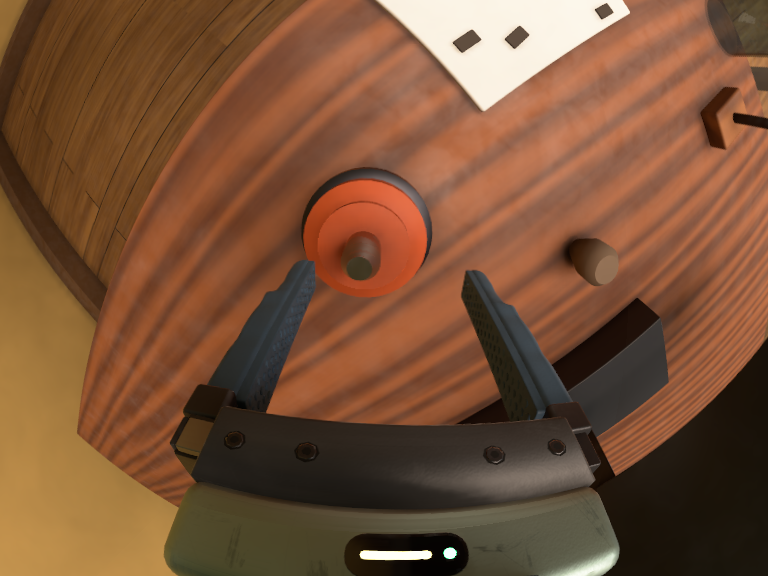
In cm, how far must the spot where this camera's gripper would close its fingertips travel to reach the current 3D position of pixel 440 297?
14.1

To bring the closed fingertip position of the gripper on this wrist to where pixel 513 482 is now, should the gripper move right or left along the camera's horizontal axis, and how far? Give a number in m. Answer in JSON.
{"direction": "right", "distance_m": 0.021}

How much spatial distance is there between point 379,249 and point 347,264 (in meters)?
0.029

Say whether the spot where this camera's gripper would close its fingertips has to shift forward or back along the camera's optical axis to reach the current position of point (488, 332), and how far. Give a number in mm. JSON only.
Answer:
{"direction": "back", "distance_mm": 45}

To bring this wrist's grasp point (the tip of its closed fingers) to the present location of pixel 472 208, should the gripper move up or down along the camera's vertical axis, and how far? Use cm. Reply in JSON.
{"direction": "up", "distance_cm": 6.4}

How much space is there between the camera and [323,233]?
0.220m

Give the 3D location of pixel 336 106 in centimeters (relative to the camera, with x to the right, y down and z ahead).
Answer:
(-3.8, -14.6, 22.0)

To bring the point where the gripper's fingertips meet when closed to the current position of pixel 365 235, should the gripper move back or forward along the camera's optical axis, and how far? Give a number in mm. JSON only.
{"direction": "forward", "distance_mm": 43}

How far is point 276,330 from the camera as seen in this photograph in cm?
10.5

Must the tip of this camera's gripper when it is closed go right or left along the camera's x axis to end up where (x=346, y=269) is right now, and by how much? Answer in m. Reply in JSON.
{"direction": "left", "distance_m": 0.027}

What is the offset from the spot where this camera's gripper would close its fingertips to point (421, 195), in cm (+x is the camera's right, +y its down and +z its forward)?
(2.8, -7.3, 8.6)

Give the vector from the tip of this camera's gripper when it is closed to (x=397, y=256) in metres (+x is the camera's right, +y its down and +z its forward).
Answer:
(0.007, -0.018, 0.060)

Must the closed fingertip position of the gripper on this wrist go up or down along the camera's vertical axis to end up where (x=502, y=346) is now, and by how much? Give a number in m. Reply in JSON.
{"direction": "down", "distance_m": 0.027}

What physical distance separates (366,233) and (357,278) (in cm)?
3.9

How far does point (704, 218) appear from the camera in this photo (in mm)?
245

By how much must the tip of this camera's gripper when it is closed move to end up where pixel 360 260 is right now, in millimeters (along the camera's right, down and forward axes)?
(-18, -12, 21)

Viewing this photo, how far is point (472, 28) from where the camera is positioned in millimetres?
180

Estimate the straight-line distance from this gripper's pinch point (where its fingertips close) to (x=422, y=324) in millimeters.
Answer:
155

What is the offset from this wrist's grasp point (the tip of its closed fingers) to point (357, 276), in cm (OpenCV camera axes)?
(-2.0, -0.2, 2.6)

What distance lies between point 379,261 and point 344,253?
0.023 meters
